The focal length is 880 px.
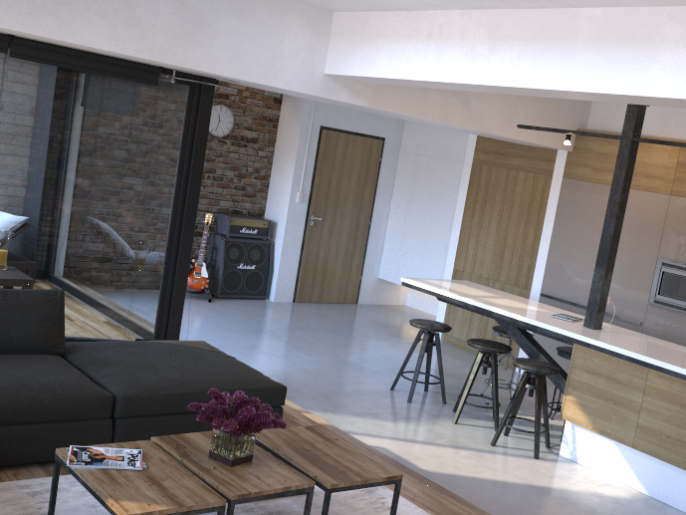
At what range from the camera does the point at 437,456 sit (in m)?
5.86

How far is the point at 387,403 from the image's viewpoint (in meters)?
6.93

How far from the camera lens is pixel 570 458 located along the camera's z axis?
6.23 metres

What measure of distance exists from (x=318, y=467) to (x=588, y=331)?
126 inches

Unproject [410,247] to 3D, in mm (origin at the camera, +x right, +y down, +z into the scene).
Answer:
(844, -123, 10944)

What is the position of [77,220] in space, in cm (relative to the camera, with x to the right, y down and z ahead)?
(-189, -26, 642)

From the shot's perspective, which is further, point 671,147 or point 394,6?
point 671,147

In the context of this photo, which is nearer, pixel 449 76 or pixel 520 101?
pixel 449 76

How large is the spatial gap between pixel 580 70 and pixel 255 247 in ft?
20.3

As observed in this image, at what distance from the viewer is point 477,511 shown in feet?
15.6

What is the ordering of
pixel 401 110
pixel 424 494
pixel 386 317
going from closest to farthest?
pixel 424 494 → pixel 401 110 → pixel 386 317

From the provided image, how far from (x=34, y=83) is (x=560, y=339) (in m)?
4.20

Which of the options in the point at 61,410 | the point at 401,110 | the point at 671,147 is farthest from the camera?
the point at 671,147

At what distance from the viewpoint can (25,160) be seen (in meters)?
6.24

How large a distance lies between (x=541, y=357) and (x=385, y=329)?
329 centimetres

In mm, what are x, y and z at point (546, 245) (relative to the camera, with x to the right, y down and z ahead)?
(2000, -118, 8589)

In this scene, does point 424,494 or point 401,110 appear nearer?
point 424,494

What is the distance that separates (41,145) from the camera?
20.5 ft

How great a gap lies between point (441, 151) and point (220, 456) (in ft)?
24.4

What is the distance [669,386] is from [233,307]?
5.38 meters

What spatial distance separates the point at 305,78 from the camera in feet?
21.1

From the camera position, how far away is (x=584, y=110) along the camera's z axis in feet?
27.5

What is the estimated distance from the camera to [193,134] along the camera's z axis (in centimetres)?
657
